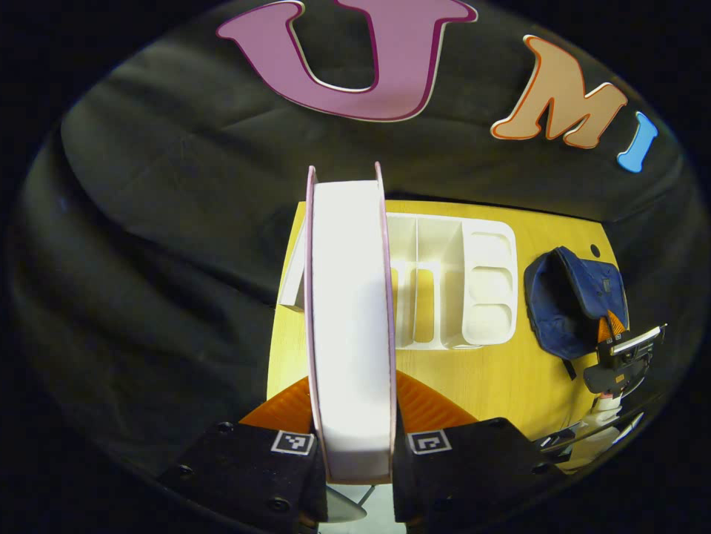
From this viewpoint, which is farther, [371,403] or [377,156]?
[377,156]

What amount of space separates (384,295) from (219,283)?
26.60 inches

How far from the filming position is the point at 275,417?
3.28 inches

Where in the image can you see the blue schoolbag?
[565,304]

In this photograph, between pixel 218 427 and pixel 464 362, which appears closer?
pixel 218 427

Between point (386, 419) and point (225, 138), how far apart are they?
0.49 metres

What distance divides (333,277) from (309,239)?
0.02m

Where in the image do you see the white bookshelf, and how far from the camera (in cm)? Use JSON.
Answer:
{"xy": [458, 282], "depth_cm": 39.6}

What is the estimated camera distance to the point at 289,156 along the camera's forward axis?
421 mm

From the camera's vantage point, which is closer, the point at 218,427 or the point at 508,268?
the point at 218,427

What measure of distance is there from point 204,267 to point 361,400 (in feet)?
2.06

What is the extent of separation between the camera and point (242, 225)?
56.1cm

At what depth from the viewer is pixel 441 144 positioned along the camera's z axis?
1.193 feet

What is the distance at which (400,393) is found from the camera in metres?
0.10

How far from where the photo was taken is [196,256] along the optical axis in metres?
0.51

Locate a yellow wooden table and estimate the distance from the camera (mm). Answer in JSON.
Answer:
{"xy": [498, 378], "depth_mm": 413}

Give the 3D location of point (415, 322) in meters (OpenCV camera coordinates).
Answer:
(0.125, 0.133, 0.473)

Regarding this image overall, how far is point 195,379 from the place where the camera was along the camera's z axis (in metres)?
0.51

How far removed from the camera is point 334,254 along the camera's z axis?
111 millimetres

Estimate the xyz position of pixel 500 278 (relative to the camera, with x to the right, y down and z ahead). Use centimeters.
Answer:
(25.6, 2.2, 36.5)

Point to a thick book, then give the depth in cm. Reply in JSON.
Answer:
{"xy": [350, 311], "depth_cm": 10.4}
